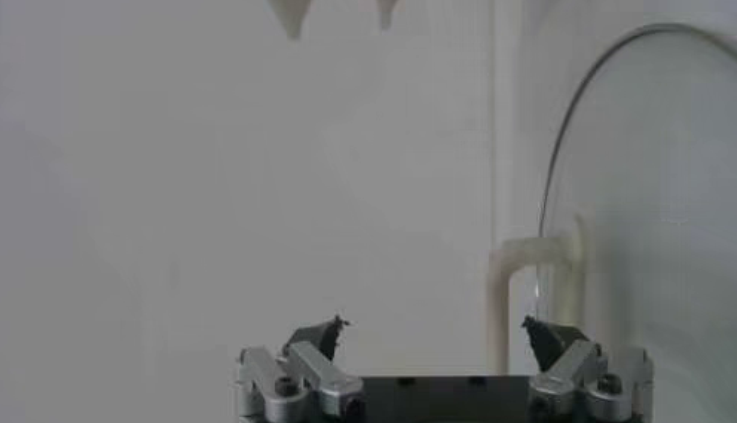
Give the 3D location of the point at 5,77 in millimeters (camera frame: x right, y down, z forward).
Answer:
(-420, -155, 599)

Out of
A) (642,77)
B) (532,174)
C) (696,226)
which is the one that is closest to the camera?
(696,226)

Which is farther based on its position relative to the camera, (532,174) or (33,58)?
(33,58)

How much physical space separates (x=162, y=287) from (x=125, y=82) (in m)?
0.247

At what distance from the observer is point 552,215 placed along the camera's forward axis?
14.20 inches

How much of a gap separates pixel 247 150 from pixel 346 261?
0.589ft

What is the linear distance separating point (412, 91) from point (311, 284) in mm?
268

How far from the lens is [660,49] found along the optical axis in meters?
0.211

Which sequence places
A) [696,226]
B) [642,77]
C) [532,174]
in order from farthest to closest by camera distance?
[532,174], [642,77], [696,226]

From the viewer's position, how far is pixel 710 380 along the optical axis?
167mm

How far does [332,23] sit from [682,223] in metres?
0.513

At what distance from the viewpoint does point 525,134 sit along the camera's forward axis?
441mm

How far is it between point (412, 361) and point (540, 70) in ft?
1.222

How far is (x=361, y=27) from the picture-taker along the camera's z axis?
614mm

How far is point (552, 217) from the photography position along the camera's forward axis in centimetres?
36.1

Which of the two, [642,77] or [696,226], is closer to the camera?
[696,226]

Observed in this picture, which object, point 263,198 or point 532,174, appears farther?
point 263,198

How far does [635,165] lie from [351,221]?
0.401 metres

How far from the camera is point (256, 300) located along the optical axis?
0.591m

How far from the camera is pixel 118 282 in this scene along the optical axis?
1.915ft

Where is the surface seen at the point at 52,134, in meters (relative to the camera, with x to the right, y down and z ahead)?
(-0.366, -0.090, 0.596)

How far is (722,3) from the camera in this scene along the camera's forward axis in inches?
6.46

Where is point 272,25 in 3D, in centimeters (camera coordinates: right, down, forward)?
(-11.7, -22.8, 61.2)
